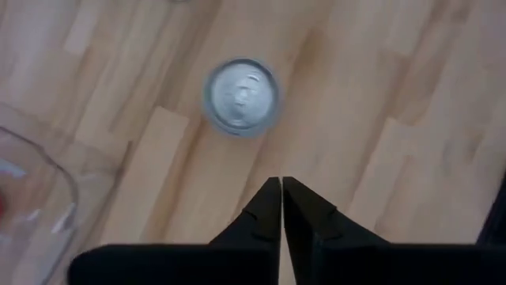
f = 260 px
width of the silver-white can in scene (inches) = 2
